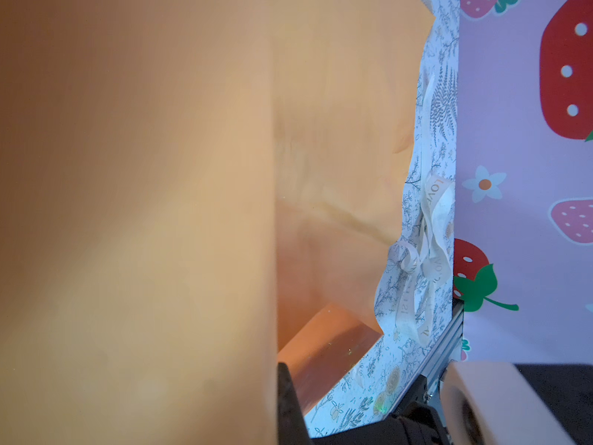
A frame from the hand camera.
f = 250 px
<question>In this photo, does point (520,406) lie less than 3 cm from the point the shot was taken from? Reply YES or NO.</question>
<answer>NO</answer>
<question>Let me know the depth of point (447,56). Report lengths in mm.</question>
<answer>383 mm</answer>
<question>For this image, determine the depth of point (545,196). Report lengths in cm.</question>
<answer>43.5 cm</answer>
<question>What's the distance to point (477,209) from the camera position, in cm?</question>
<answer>50.4 cm</answer>
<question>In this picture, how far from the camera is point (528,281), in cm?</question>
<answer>47.8 cm</answer>
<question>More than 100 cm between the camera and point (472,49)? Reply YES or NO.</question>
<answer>NO</answer>
